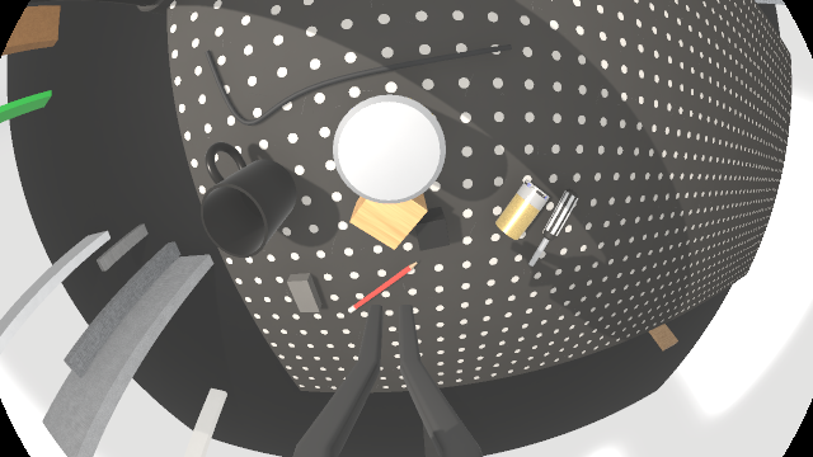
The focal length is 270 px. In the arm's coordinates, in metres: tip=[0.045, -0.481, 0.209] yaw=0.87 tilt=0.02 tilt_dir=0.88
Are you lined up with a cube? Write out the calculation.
Cube: pixel (432, 230)
Spot straight below the gripper: (393, 193)
Offset right in the image ~ 0.038 m
Offset up in the image ~ -0.047 m
Image right, in the arm's axes = (cos(yaw), sin(yaw)) = (cos(0.87), sin(0.87)) = (0.645, 0.764)
Image up, in the arm's axes = (-sin(yaw), cos(yaw)) = (-0.764, 0.645)
Move = offset right * image right + offset up * image up = 0.038 * (0.645, 0.764) + (-0.047) * (-0.764, 0.645) = (0.060, -0.001) m
Goal = tip + move = (0.045, -0.481) + (0.060, -0.001) = (0.105, -0.482) m
Length of the move = sqrt(0.060**2 + (-0.001)**2) = 0.060 m
Lined up (within 0.02 m)? 0.060 >= 0.02, so no
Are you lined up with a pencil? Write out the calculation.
Pencil: pixel (382, 287)
Spot straight below the gripper: (393, 193)
Offset right in the image ~ -0.018 m
Offset up in the image ~ -0.142 m
Image right, in the arm's axes = (cos(yaw), sin(yaw)) = (cos(0.87), sin(0.87)) = (0.645, 0.764)
Image up, in the arm's axes = (-sin(yaw), cos(yaw)) = (-0.764, 0.645)
Move = offset right * image right + offset up * image up = -0.018 * (0.645, 0.764) + (-0.142) * (-0.764, 0.645) = (0.097, -0.105) m
Goal = tip + move = (0.045, -0.481) + (0.097, -0.105) = (0.142, -0.586) m
Length of the move = sqrt(0.097**2 + (-0.105)**2) = 0.143 m
Lined up (within 0.02 m)? 0.143 >= 0.02, so no
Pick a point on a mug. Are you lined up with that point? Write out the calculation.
Mug: pixel (236, 211)
Spot straight below the gripper: (393, 193)
Offset right in the image ~ -0.178 m
Offset up in the image ~ -0.023 m
Image right, in the arm's axes = (cos(yaw), sin(yaw)) = (cos(0.87), sin(0.87)) = (0.645, 0.764)
Image up, in the arm's axes = (-sin(yaw), cos(yaw)) = (-0.764, 0.645)
Move = offset right * image right + offset up * image up = -0.178 * (0.645, 0.764) + (-0.023) * (-0.764, 0.645) = (-0.097, -0.151) m
Goal = tip + move = (0.045, -0.481) + (-0.097, -0.151) = (-0.052, -0.632) m
Length of the move = sqrt((-0.097)**2 + (-0.151)**2) = 0.179 m
Lined up (within 0.02 m)? 0.179 >= 0.02, so no
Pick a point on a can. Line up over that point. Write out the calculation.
Can: pixel (389, 149)
Spot straight below the gripper: (393, 193)
Offset right in the image ~ -0.001 m
Offset up in the image ~ 0.054 m
Image right, in the arm's axes = (cos(yaw), sin(yaw)) = (cos(0.87), sin(0.87)) = (0.645, 0.764)
Image up, in the arm's axes = (-sin(yaw), cos(yaw)) = (-0.764, 0.645)
Move = offset right * image right + offset up * image up = -0.001 * (0.645, 0.764) + 0.054 * (-0.764, 0.645) = (-0.042, 0.034) m
Goal = tip + move = (0.045, -0.481) + (-0.042, 0.034) = (0.003, -0.447) m
Length of the move = sqrt((-0.042)**2 + 0.034**2) = 0.054 m
Lined up to begin with (within 0.02 m)? 0.054 >= 0.02, so no
